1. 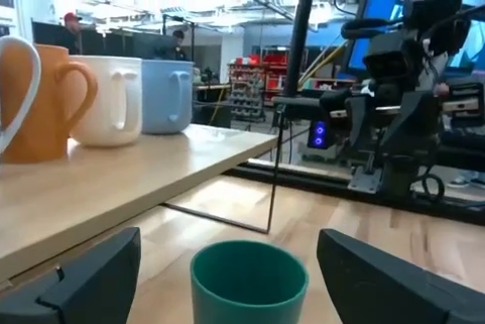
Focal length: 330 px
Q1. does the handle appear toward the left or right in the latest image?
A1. left

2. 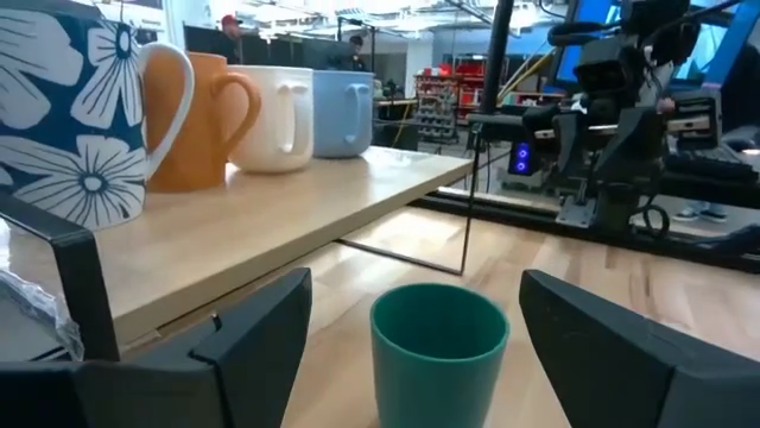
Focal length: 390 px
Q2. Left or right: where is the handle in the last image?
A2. left

